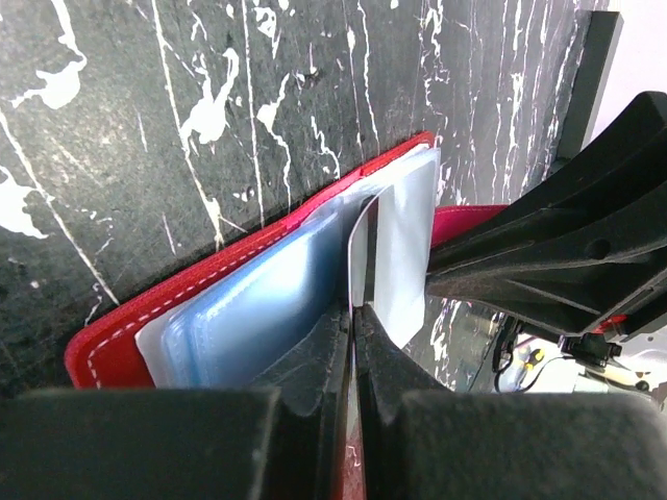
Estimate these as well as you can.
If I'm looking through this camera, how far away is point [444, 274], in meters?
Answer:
~0.211 m
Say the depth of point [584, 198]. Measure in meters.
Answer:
~0.183 m
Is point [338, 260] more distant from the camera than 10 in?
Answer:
No
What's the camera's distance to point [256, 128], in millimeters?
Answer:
~109 mm
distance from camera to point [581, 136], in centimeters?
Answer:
~51.3 cm
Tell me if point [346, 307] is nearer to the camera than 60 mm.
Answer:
No
